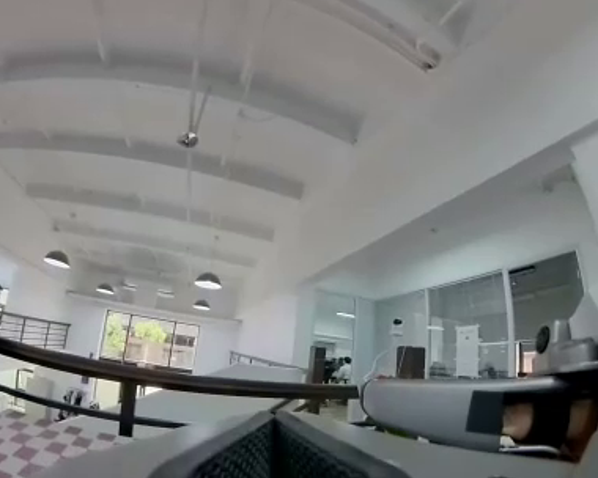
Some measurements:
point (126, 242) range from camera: 4.64 m
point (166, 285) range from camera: 5.74 m
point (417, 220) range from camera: 1.79 m
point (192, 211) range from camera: 4.30 m
